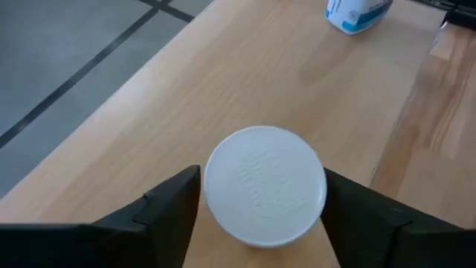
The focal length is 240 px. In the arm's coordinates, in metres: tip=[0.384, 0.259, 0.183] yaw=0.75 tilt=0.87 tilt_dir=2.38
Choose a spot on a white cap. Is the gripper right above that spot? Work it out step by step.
White cap: pixel (265, 194)
Going straight down, the gripper lands at: (261, 177)
Error right in the image ≈ 0.001 m
Error up in the image ≈ -0.014 m
Image right, in the arm's axes = (cos(yaw), sin(yaw)) = (cos(0.75), sin(0.75)) = (0.732, 0.682)
Image up, in the arm's axes = (-sin(yaw), cos(yaw)) = (-0.682, 0.732)
Move = error right × image right + error up × image up = 0.001 × (0.732, 0.682) + (-0.014) × (-0.682, 0.732) = (0.010, -0.010) m
Goal = tip + move = (0.384, 0.259) + (0.010, -0.010) = (0.394, 0.249) m
Distance to move = √(0.010² + (-0.010)²) = 0.014 m
Lined up (within 0.02 m)? 0.014 < 0.02, so yes
